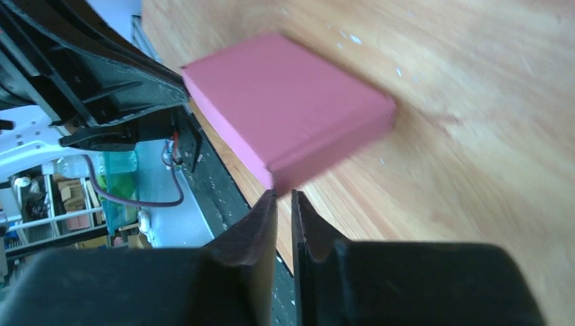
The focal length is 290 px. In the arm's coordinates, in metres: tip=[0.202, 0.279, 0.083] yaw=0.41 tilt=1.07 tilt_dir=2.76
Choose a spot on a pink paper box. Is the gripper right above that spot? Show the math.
Pink paper box: at (294, 113)
Going straight down, the gripper lands at: (365, 173)
Error right in the picture ~ -0.007 m
Error up in the picture ~ 0.041 m
Picture right, in the arm's axes = (cos(yaw), sin(yaw)) = (cos(0.41), sin(0.41)) = (0.917, 0.399)
Picture up, in the arm's axes = (-sin(yaw), cos(yaw)) = (-0.399, 0.917)
Move = error right * picture right + error up * picture up = -0.007 * (0.917, 0.399) + 0.041 * (-0.399, 0.917) = (-0.023, 0.035) m
New position = tip + move = (0.202, 0.279) + (-0.023, 0.035) = (0.179, 0.314) m
Distance to move = sqrt((-0.023)**2 + 0.035**2) = 0.042 m
Lined up (within 0.02 m)? 0.042 >= 0.02, so no
